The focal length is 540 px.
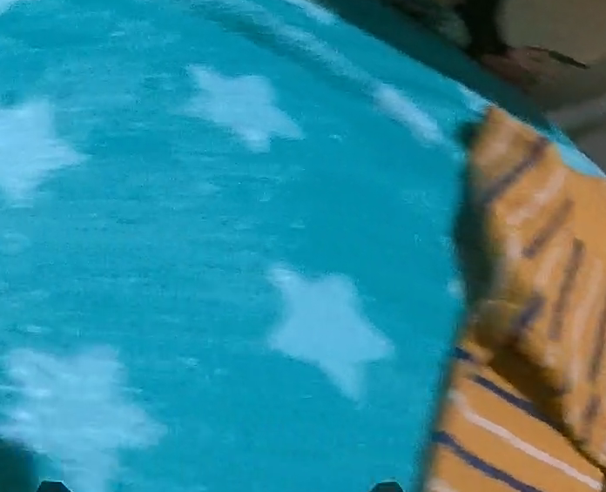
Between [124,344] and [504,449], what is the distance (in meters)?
0.17

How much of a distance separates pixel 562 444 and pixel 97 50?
0.30 m

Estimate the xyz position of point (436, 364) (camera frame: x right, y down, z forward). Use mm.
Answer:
(62, 52, 235)

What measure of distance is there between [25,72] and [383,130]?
0.615 feet

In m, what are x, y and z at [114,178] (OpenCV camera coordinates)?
(-0.075, -0.029, 0.206)

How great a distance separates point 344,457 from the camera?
0.19 meters

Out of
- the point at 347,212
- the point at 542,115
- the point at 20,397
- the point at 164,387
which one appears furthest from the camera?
the point at 542,115

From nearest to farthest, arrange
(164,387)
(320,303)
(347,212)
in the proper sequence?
(164,387), (320,303), (347,212)

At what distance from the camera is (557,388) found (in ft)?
0.78

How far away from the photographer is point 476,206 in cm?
27.4

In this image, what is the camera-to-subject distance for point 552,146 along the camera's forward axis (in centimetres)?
29.8

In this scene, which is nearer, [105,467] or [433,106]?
[105,467]

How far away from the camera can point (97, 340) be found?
17.2 cm

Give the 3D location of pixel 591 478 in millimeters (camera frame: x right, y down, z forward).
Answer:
(164, 116, 243)

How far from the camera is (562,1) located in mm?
293

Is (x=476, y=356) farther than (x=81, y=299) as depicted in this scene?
Yes

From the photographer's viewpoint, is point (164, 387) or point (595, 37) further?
point (595, 37)

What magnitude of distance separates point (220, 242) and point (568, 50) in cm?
30.1

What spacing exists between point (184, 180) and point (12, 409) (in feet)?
0.38

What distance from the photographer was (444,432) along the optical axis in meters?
0.21

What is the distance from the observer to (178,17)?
0.27m

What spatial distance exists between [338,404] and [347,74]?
0.609 feet

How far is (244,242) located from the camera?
0.22m
